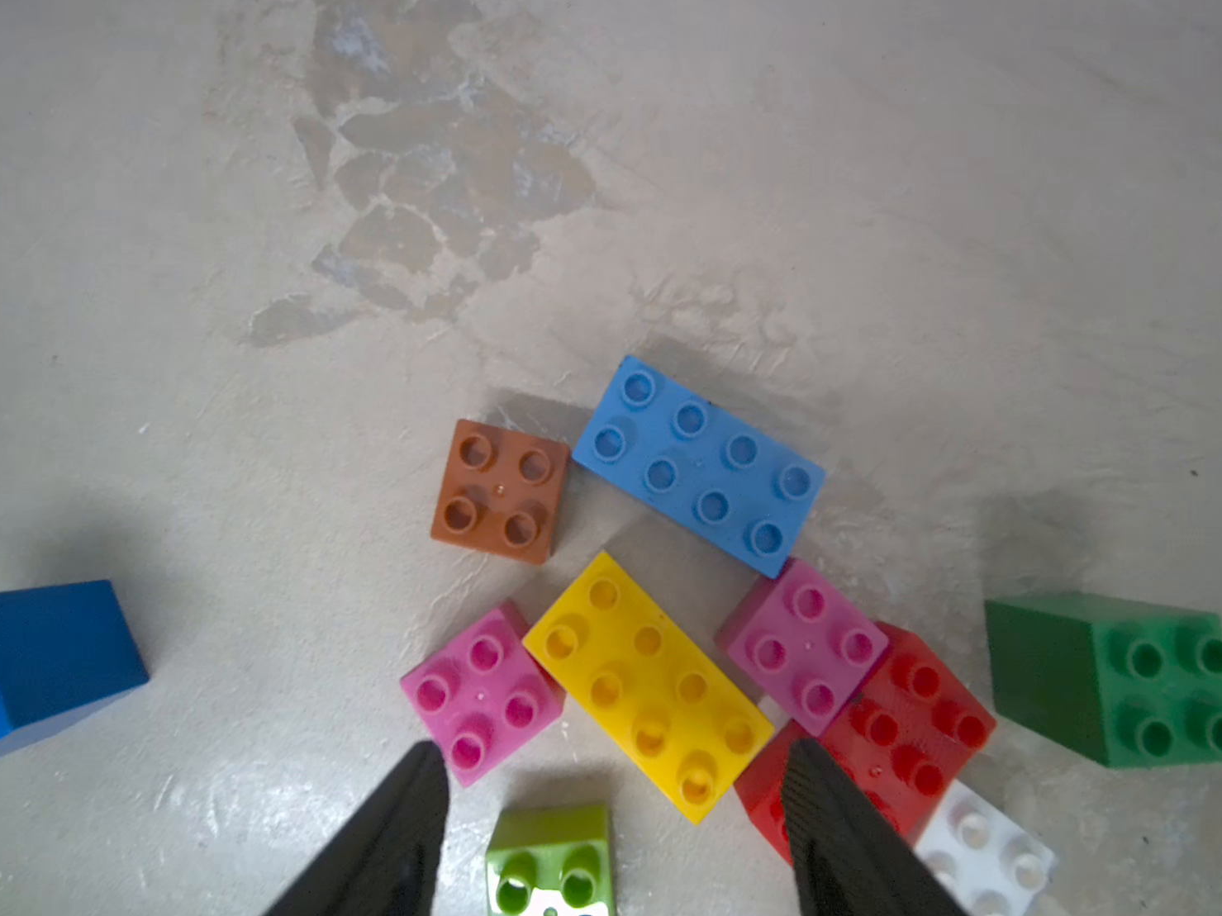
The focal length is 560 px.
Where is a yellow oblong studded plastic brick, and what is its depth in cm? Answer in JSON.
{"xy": [646, 690], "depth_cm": 14.9}
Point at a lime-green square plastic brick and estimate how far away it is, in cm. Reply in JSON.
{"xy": [551, 881], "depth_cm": 14.4}
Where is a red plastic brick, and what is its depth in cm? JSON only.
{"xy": [912, 726], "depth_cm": 15.1}
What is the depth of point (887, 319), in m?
0.181
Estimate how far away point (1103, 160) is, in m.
0.186
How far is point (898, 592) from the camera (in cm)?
17.1
